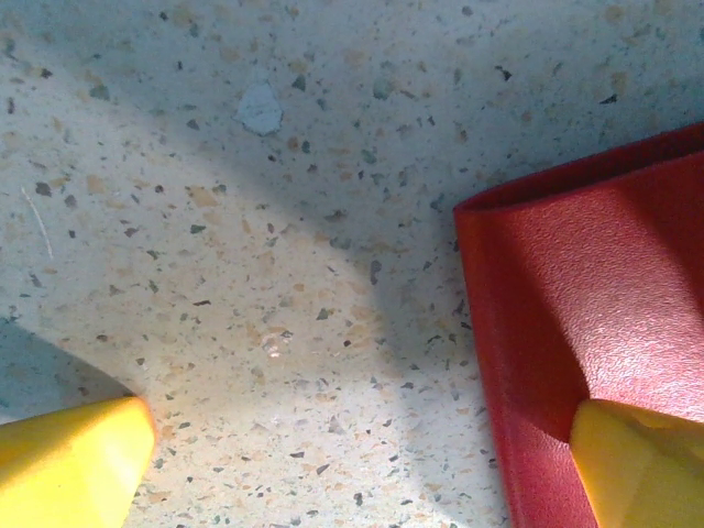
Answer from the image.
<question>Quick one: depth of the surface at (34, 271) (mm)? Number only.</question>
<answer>78</answer>
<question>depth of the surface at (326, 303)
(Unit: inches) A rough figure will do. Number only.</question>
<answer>3</answer>
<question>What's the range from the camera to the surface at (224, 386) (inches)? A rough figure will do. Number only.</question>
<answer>4</answer>
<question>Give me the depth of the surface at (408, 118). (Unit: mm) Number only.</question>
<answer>76</answer>
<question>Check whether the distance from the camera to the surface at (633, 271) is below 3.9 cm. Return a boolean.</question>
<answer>False</answer>
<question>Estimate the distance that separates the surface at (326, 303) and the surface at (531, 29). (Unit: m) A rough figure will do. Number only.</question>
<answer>0.06</answer>
